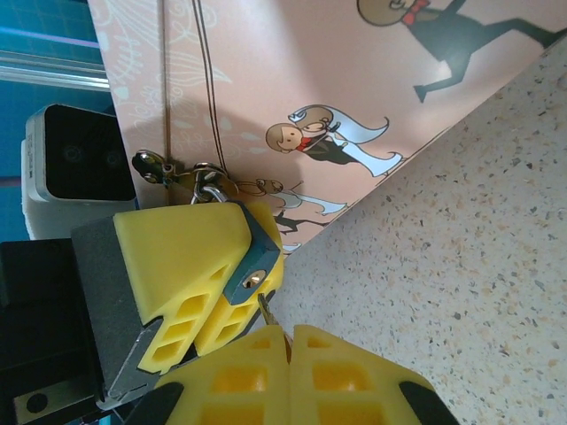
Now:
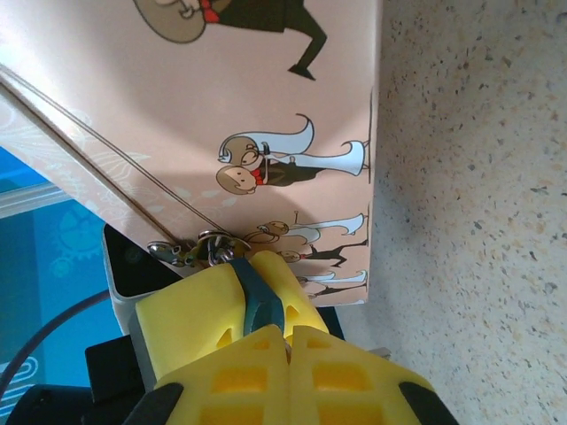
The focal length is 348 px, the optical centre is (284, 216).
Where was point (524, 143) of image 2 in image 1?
[441, 143]
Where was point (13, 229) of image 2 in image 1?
out of view
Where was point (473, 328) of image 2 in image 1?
[357, 279]
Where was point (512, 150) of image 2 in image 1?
[432, 147]
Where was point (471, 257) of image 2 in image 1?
[375, 223]
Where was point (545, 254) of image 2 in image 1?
[430, 222]
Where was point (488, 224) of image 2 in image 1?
[397, 198]
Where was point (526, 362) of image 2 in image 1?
[391, 302]
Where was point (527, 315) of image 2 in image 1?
[403, 267]
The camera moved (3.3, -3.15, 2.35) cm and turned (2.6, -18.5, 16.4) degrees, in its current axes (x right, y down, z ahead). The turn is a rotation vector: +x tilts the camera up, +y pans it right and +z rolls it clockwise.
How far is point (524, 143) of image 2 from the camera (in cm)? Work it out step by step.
In image 1: (441, 143)
Lens distortion: small
Corrected for the turn = (441, 143) rotated by (-2.6, 18.5, -16.4) degrees = (567, 77)
Disparity in y = 77 - 143 = -66 px
Pixels from centre = 77 - 216 = -139 px
Depth = (focal length · move down - pixels from centre · move ahead) / disparity = (348 · (-3.15) - (-139) · 2.35) / (-66) = (-1096.2 - (-326.65)) / (-66) = -769.55 / (-66) = 11.7 cm
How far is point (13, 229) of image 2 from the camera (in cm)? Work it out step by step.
In image 1: out of view, so can't triangulate
Depth ≈ 79.6 cm
